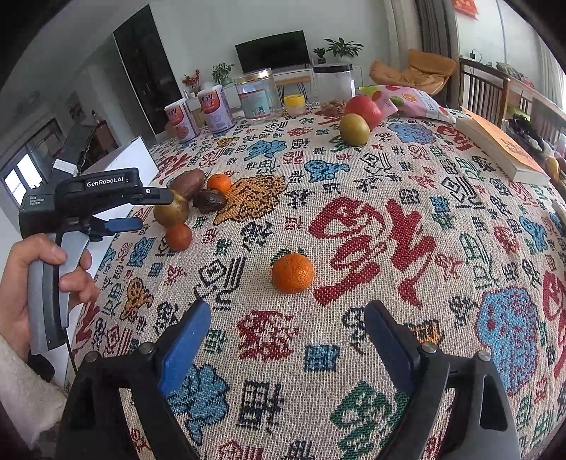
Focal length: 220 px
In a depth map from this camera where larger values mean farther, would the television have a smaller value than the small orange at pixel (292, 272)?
no
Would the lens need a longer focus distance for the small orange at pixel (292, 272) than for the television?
no
